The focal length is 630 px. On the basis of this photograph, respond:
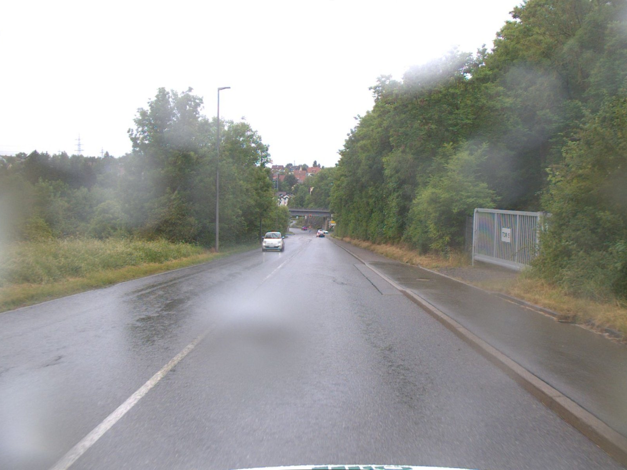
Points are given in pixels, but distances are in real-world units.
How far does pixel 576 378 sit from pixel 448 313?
4.69 meters

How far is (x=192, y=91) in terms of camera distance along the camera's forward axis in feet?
132

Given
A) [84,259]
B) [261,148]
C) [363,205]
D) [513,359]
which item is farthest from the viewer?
[363,205]

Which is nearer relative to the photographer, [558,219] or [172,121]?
[558,219]

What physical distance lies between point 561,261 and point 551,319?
3.80 metres

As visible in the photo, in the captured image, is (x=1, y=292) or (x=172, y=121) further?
(x=172, y=121)

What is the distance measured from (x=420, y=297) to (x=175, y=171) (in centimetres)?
2796

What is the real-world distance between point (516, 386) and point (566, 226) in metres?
9.67

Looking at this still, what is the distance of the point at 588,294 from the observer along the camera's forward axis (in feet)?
42.3

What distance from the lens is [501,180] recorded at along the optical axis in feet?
162

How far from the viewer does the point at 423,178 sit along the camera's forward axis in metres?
32.3

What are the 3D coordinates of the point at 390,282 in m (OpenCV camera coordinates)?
(2.27, 1.33, 18.65)

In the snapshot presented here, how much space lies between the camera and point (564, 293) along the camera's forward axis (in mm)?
13880

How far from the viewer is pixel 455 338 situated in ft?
29.4

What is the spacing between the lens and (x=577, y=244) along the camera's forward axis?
14.5 m

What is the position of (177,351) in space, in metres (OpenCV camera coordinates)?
(-1.69, 1.38, 7.90)

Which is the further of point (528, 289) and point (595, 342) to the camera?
point (528, 289)

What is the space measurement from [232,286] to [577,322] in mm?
9171

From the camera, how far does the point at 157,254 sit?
25.6 m

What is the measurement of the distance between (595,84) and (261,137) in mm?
27856

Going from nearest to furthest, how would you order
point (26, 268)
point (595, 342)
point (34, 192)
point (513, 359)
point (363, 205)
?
point (513, 359) → point (595, 342) → point (26, 268) → point (363, 205) → point (34, 192)

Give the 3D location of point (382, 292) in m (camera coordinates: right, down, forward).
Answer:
(1.70, 1.35, 15.48)

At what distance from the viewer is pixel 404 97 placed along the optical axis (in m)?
33.1
